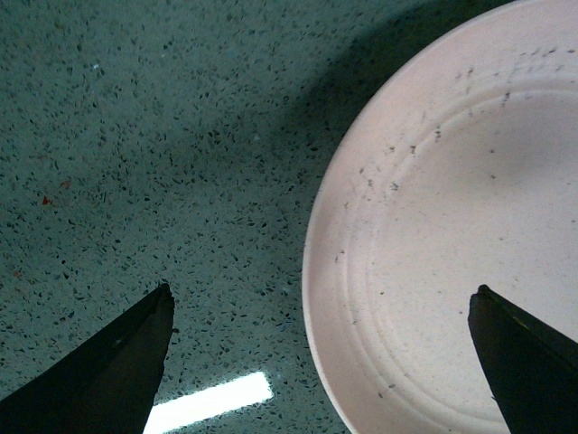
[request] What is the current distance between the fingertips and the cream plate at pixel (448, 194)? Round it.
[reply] About 10cm
